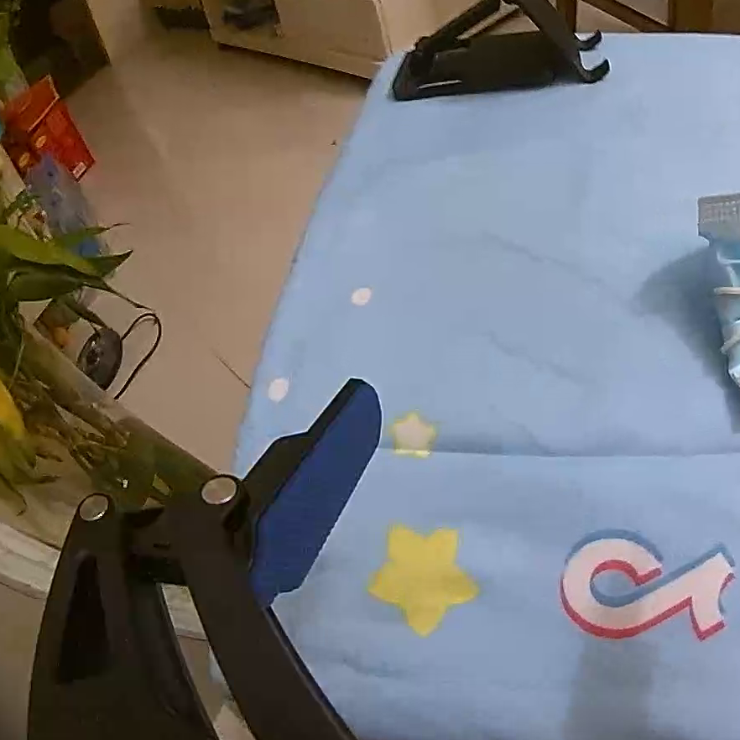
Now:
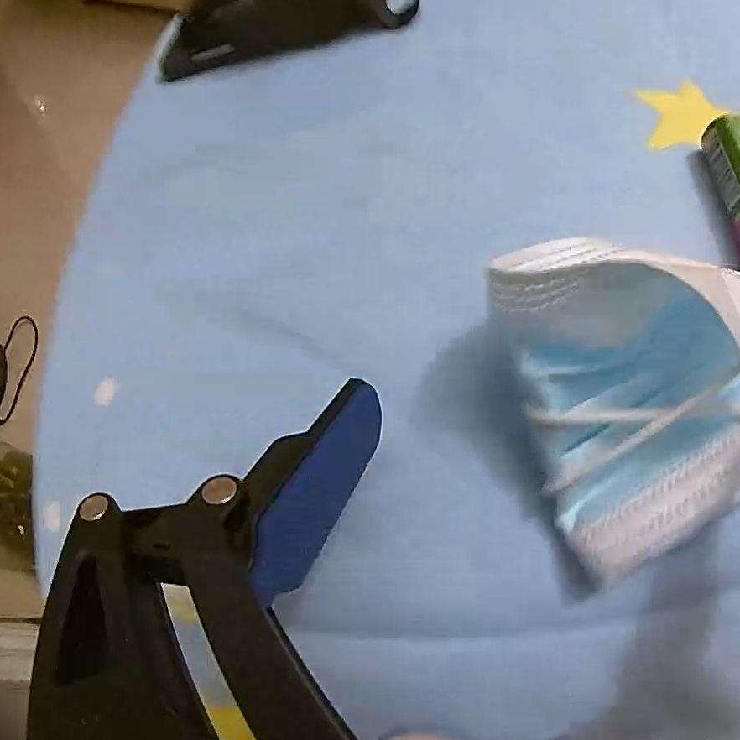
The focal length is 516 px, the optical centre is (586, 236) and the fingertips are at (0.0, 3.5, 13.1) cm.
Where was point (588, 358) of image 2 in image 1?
out of view
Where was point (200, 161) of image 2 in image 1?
[446, 154]
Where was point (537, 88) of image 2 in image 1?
[699, 126]
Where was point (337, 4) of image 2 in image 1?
[541, 59]
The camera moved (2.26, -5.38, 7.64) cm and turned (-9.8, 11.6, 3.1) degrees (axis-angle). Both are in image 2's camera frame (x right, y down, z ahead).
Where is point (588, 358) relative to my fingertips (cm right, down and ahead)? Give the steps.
In image 1: out of view, so can't triangulate
Depth by eye ~ 11.1 cm
Right of the camera = (x - centre x) * depth / focal length = (588 - 586) * 11.1 / 516 = 0.0 cm
Down from the camera = (y - centre y) * depth / focal length = (358 - 236) * 11.1 / 516 = 2.6 cm
Offset = (right, down, depth) - fingertips = (0.0, 2.6, 11.1) - (0.0, 3.5, 13.1) = (0.0, -0.9, -2.0) cm
Would closing now pinch that exact spot? maybe
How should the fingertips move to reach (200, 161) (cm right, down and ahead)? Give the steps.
In image 1: (446, 154)
Lens distortion: too large to triangulate
Depth by eye ~ 16.2 cm
Right of the camera ~ -15.4 cm
Down from the camera ~ -3.0 cm
Offset = (right, down, depth) - fingertips = (-15.4, -3.0, 16.2) - (0.0, 3.5, 13.1) = (-15.4, -6.5, 3.1) cm
Would closing now pinch that exact spot? no
